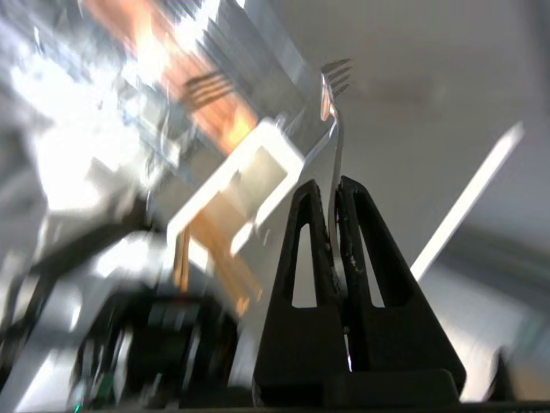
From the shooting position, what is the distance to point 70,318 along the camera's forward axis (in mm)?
708

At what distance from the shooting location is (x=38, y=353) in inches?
27.49

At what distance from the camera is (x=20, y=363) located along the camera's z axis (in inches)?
27.40

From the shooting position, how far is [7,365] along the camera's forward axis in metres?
0.697

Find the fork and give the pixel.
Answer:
(336,114)

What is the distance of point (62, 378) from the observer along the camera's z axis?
28.09 inches

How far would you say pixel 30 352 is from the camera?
0.697m

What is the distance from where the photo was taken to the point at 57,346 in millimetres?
706

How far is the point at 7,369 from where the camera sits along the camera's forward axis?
697mm
